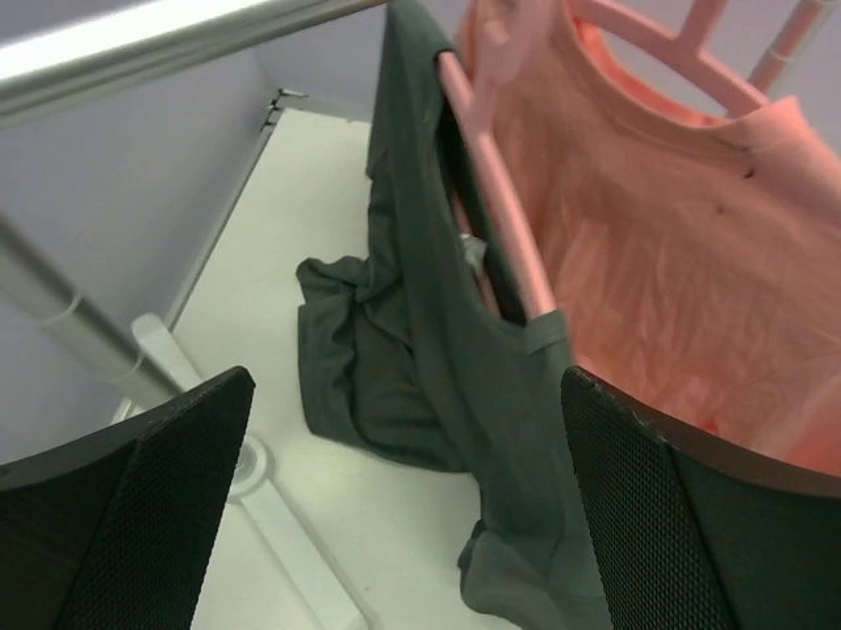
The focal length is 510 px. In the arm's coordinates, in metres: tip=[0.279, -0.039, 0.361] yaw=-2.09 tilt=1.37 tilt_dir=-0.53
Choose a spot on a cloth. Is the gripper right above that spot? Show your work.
Cloth: pixel (687, 226)
Spot straight below the gripper: (405, 546)
Offset right in the picture ~ 0.193 m
Offset up in the picture ~ 0.178 m
Picture right, in the arm's axes = (cos(yaw), sin(yaw)) = (cos(-2.09), sin(-2.09)) = (-0.496, -0.868)
Picture up, in the arm's axes = (-sin(yaw), cos(yaw)) = (0.868, -0.496)
Move = offset right * picture right + offset up * picture up = 0.193 * (-0.496, -0.868) + 0.178 * (0.868, -0.496) = (0.059, -0.256) m
Goal = tip + move = (0.279, -0.039) + (0.059, -0.256) = (0.338, -0.295) m
Distance to move = sqrt(0.059**2 + (-0.256)**2) = 0.263 m
Lined up (within 0.02 m)? 0.263 >= 0.02, so no
